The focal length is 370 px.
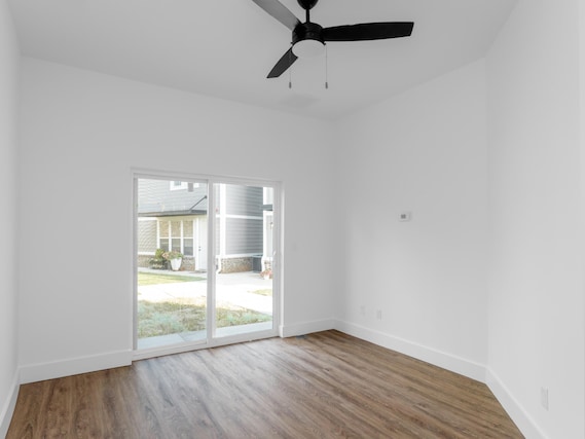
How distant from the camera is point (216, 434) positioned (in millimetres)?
2517

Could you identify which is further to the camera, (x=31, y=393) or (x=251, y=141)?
(x=251, y=141)

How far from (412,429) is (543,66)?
8.44ft

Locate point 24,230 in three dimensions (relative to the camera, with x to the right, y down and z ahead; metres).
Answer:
(-2.48, 0.10, 3.40)

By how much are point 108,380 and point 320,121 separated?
406 cm

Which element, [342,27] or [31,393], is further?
[31,393]

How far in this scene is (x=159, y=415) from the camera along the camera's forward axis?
2.77 metres

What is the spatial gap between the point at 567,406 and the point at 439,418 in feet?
3.04

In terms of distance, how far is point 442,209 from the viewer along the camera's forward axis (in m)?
3.78

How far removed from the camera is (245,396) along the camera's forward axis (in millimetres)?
3084

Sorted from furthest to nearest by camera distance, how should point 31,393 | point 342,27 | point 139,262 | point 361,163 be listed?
point 361,163 → point 139,262 → point 31,393 → point 342,27

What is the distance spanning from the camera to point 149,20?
2.84 meters

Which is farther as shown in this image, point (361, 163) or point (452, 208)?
point (361, 163)

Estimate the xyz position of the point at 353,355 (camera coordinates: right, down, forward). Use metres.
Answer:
(0.68, 1.53, 4.10)

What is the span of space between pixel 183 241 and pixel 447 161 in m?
3.09

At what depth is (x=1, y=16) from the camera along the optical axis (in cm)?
246

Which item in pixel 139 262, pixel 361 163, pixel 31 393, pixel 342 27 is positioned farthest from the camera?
pixel 361 163

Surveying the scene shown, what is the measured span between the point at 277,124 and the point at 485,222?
2835 mm

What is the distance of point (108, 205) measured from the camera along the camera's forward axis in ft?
12.4

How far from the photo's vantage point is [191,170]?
427cm

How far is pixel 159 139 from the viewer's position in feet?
13.4

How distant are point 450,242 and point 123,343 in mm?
3519

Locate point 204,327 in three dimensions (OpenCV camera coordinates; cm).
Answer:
(-107, 130, 442)
